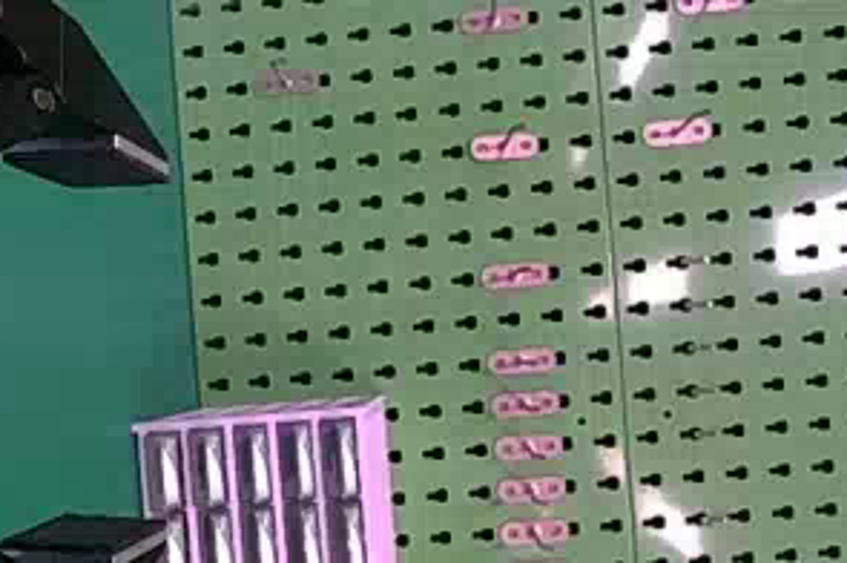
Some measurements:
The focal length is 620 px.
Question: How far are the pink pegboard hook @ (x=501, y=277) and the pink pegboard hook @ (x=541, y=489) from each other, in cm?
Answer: Around 25.1 cm

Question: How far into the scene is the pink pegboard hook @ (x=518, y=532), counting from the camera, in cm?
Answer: Around 72.2 cm

